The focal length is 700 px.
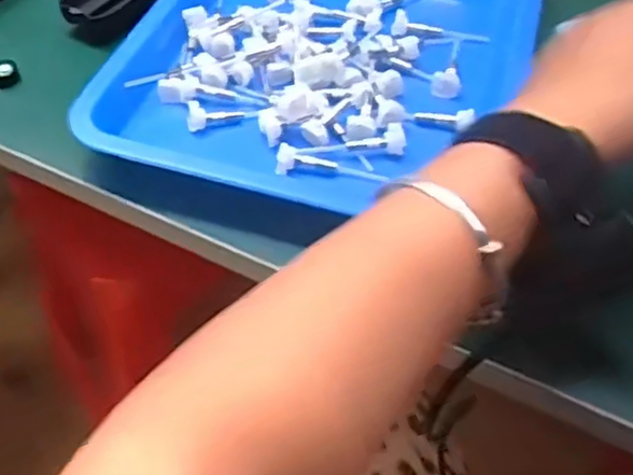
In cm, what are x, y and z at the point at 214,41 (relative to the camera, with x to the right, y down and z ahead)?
(-7.4, -14.3, 49.4)

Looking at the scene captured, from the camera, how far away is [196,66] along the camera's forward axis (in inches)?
18.49

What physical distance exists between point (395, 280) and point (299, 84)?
24.3 centimetres

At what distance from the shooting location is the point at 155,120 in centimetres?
44.9

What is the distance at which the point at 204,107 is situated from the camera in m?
0.46

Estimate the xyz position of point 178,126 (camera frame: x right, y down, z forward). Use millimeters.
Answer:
(-91, -73, 449)

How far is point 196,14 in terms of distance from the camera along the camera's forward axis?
1.631ft

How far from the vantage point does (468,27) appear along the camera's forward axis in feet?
1.74

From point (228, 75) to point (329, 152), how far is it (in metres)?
0.10

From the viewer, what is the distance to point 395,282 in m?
0.25

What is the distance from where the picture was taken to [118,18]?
1.748ft

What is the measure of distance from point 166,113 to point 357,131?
0.415 feet

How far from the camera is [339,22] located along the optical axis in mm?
511

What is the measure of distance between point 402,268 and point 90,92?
265mm

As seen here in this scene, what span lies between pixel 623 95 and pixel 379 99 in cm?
17.4

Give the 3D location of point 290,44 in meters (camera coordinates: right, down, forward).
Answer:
(-0.019, -0.133, 0.474)

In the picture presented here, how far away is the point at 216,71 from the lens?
1.542 feet
